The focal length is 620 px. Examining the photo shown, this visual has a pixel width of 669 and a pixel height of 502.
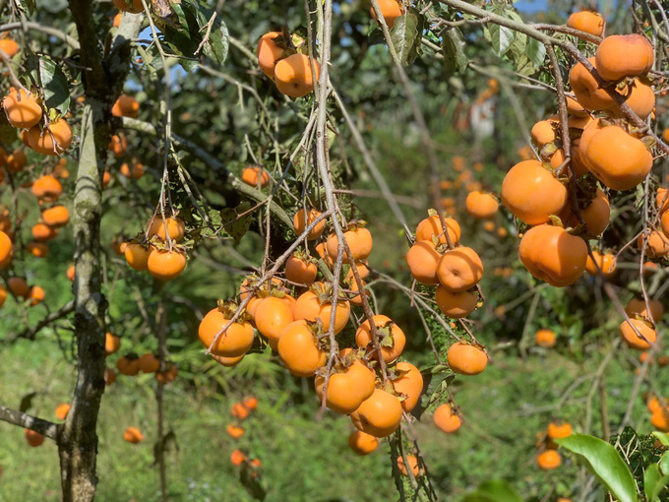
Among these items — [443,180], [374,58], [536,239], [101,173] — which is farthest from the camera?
[443,180]

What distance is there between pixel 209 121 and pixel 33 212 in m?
2.37

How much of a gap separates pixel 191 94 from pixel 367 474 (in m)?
2.43

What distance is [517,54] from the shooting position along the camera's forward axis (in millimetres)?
1281

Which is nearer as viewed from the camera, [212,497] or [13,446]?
[212,497]

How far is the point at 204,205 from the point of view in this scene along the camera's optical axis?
1.33 m

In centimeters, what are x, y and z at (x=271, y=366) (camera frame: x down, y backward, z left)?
(80, -425, 44)

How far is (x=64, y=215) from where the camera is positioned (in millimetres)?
2078

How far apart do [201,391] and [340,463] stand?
3.42 ft

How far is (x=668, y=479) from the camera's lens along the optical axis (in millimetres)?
898

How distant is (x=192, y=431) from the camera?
4066mm

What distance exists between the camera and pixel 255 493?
2369mm

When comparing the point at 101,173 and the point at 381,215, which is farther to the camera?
the point at 381,215

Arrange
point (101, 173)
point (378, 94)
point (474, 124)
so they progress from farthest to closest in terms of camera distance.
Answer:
point (474, 124)
point (378, 94)
point (101, 173)

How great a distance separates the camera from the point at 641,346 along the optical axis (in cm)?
118

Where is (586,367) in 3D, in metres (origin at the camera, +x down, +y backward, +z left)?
(0.63, -3.31, -1.35)

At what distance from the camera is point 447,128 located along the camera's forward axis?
7.30m

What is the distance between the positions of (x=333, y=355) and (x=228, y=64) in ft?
7.31

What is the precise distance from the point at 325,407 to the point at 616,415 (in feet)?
12.2

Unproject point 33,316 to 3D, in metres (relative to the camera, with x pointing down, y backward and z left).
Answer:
(0.57, -5.35, 2.61)

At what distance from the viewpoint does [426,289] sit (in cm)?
139

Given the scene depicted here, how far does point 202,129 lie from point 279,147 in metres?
1.22

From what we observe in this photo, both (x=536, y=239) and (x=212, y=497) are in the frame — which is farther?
(x=212, y=497)
